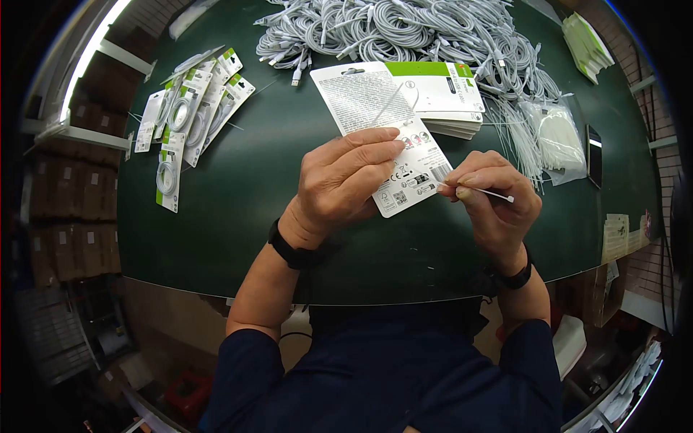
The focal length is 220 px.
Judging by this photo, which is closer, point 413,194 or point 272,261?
point 413,194

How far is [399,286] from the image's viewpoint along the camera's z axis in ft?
1.135

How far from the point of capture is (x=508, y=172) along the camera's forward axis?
0.455 ft

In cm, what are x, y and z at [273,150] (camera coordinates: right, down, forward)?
(-13.0, -13.8, 37.0)

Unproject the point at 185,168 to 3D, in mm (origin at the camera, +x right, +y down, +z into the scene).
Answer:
(-347, -126, 380)

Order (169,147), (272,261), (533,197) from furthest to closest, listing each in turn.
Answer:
(169,147)
(272,261)
(533,197)

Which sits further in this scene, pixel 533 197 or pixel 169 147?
pixel 169 147

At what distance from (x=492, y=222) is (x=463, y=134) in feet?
0.695

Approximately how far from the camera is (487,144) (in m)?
0.321

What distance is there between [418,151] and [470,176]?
0.079 meters

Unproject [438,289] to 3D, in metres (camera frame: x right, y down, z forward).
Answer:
(0.151, 0.102, 0.336)

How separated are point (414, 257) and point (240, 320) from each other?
29.2cm

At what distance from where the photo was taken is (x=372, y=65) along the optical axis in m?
0.218

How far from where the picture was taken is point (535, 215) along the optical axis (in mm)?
148

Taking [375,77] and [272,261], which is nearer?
[375,77]

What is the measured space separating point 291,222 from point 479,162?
0.207m

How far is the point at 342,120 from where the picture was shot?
8.04 inches

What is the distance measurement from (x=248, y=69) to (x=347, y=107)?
1.139ft

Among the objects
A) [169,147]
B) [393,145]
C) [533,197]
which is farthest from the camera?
[169,147]

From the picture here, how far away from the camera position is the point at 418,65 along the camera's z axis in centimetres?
27.2

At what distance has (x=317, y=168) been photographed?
7.55 inches

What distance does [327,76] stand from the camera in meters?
0.202

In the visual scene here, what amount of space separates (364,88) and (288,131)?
0.662 feet
